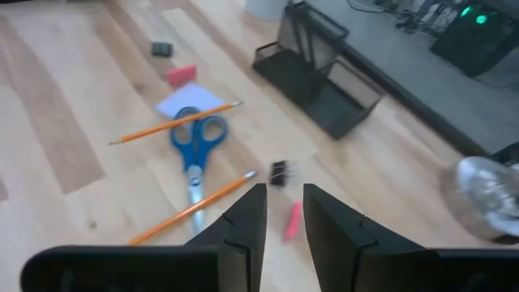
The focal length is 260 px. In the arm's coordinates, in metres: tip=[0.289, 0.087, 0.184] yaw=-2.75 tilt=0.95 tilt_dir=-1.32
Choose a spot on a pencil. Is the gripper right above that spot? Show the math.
Pencil: at (235, 185)
Going straight down, the gripper lands at: (230, 269)
Error right in the image ≈ -0.001 m
Error up in the image ≈ 0.098 m
Image right, in the arm's axes = (cos(yaw), sin(yaw)) = (cos(-2.75), sin(-2.75)) = (-0.924, -0.382)
Image up, in the arm's axes = (-sin(yaw), cos(yaw)) = (0.382, -0.924)
Move = error right × image right + error up × image up = -0.001 × (-0.924, -0.382) + 0.098 × (0.382, -0.924) = (0.038, -0.090) m
New position = tip + move = (0.289, 0.087) + (0.038, -0.090) = (0.327, -0.003) m
Length of the move = √(0.038² + (-0.090)²) = 0.098 m
Lined up (within 0.02 m)? 0.098 ≥ 0.02, so no
